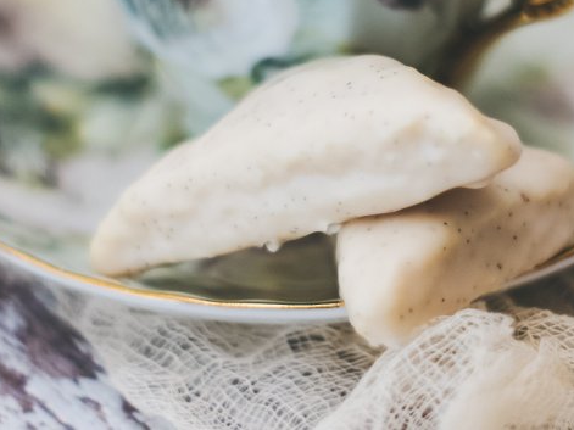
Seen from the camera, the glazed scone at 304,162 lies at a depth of 0.219m.
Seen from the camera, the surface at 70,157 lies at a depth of 0.266m.
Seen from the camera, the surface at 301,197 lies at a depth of 0.222m.
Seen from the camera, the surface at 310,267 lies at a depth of 0.241m.
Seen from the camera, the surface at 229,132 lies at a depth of 0.231m.
